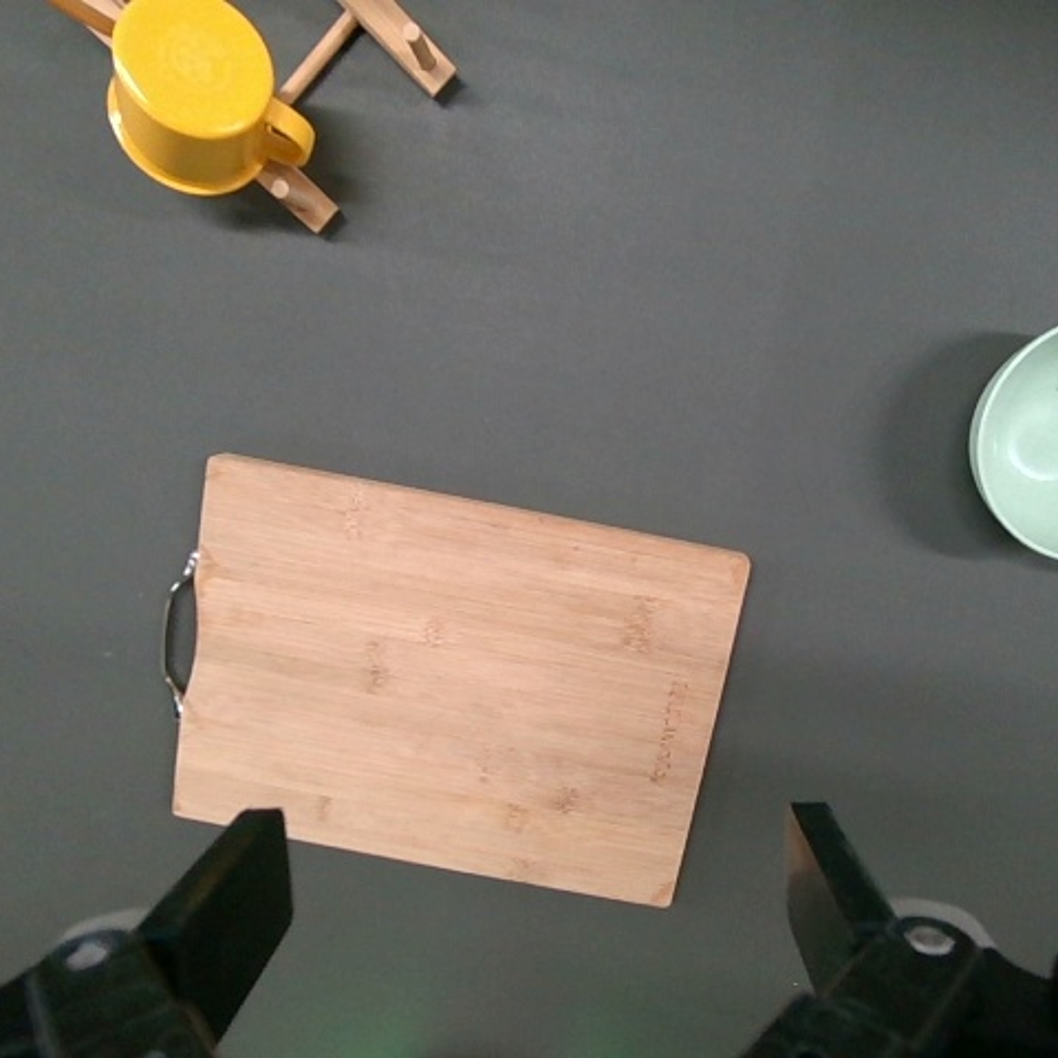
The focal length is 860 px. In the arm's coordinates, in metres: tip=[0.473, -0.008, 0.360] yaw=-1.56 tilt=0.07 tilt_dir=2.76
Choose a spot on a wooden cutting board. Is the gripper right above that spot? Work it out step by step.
Wooden cutting board: at (463, 684)
Going straight down, the gripper lands at: (594, 551)
Error right in the picture ≈ -0.083 m
Error up in the picture ≈ -0.082 m
Picture right, in the arm's axes = (cos(yaw), sin(yaw)) = (cos(-1.56), sin(-1.56)) = (0.011, -1.000)
Picture up, in the arm's axes = (-sin(yaw), cos(yaw)) = (1.000, 0.011)
Move = error right × picture right + error up × picture up = -0.083 × (0.011, -1.000) + (-0.082) × (1.000, 0.011) = (-0.083, 0.082) m
Goal = tip + move = (0.473, -0.008) + (-0.083, 0.082) = (0.390, 0.074) m
Distance to move = √((-0.083)² + 0.082²) = 0.117 m
Lined up (within 0.02 m)? 0.117 ≥ 0.02, so no
